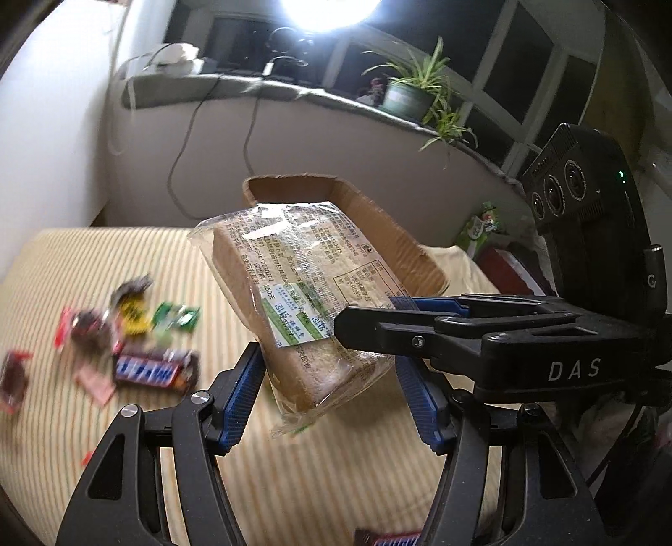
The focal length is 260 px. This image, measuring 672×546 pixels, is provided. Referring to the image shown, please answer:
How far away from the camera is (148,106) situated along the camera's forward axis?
358mm

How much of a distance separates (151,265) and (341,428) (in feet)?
0.845

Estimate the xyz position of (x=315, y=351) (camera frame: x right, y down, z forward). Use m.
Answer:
(-0.006, 0.030, 0.104)

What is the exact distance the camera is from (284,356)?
100 mm

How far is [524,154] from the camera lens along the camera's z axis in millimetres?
1450

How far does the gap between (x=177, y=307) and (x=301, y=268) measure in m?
0.164

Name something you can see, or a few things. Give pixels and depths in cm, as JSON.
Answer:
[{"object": "potted plant", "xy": [416, 93], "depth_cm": 53.4}]

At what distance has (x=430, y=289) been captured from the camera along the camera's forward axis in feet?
0.994

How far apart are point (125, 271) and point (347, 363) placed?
264 millimetres

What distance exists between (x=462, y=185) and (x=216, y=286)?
0.807 m

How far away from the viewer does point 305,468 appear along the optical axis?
154 millimetres

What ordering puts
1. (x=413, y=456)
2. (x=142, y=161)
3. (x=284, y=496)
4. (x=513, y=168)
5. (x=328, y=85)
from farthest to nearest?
(x=513, y=168) > (x=328, y=85) > (x=142, y=161) > (x=413, y=456) > (x=284, y=496)

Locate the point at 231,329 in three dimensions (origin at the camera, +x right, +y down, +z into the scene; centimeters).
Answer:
(-9.2, 4.6, 22.5)

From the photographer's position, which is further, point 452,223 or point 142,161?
point 452,223

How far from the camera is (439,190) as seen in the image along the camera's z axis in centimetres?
74.2

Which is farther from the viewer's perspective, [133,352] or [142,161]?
[142,161]

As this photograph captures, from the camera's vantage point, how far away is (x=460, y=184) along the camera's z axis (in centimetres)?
74.0

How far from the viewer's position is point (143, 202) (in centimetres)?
50.0
